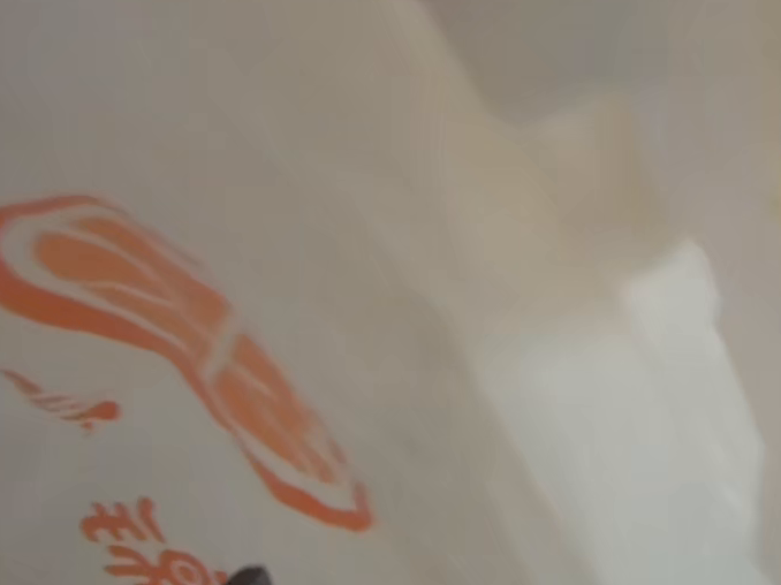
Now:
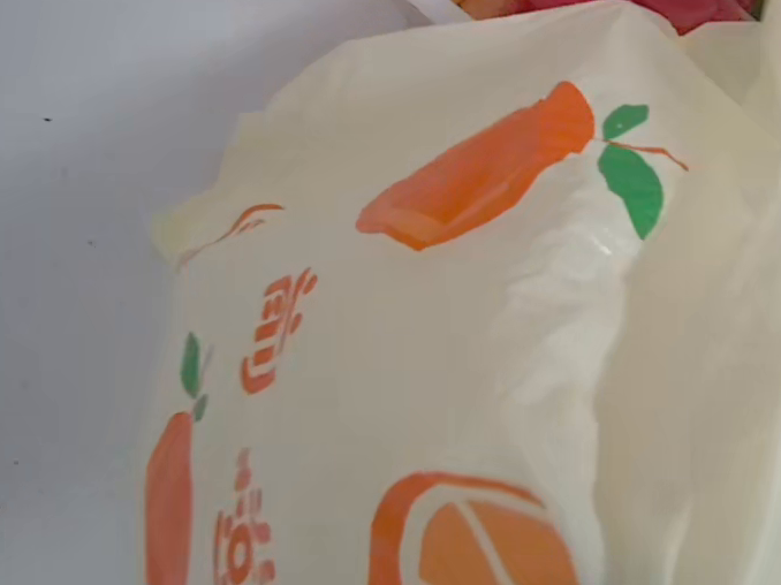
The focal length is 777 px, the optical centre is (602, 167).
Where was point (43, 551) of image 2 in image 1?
out of view
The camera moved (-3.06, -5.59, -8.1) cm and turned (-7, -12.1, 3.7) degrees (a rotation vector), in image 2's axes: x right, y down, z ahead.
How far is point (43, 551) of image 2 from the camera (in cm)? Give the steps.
In image 1: out of view, so can't triangulate
Depth by eye ≈ 34.3 cm
